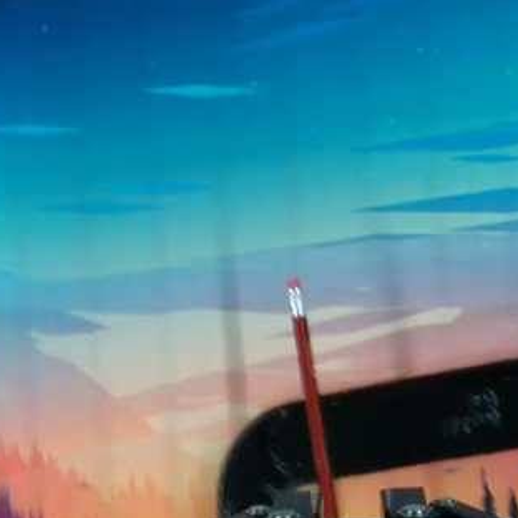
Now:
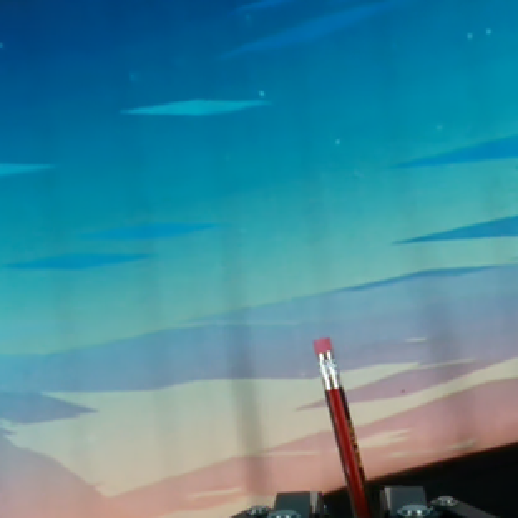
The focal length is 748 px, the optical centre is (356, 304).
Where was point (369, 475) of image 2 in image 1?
[322, 393]
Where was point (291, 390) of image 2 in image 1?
[265, 322]
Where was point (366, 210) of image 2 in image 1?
[331, 183]
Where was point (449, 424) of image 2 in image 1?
[385, 356]
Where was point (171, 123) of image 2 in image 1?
[181, 103]
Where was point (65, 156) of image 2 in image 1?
[94, 124]
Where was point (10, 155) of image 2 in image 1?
[50, 120]
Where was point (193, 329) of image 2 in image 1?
[189, 269]
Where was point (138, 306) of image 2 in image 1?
[146, 248]
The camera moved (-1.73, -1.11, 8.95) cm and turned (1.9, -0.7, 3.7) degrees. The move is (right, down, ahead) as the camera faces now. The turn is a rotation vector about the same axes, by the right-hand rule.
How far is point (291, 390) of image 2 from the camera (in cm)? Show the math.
In image 1: (265, 322)
Lens distortion: small
Corrected for the turn = (265, 322) rotated by (-1.9, 0.7, -3.7) degrees = (276, 352)
Shift in y = 352 - 390 = -38 px
Pixels from centre = 352 - 304 = 48 px
Depth = (focal length × move down - pixels from centre × move ahead) / shift = (748 × (-1.11) - 48 × 8.95) / (-38) = (-830.28 - 429.6) / (-38) = -1259.88 / (-38) = 33.2 cm
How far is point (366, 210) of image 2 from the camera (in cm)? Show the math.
In image 1: (331, 183)
Lens distortion: small
Corrected for the turn = (331, 183) rotated by (-1.9, 0.7, -3.7) degrees = (333, 210)
Shift in x = 333 - 366 = -33 px
Pixels from centre = 333 - 356 = -23 px
Depth = (focal length × move right - pixels from centre × move ahead) / shift = (748 × (-1.73) - (-23) × 8.95) / (-33) = (-1294.04 - (-205.85)) / (-33) = -1088.19 / (-33) = 33.0 cm
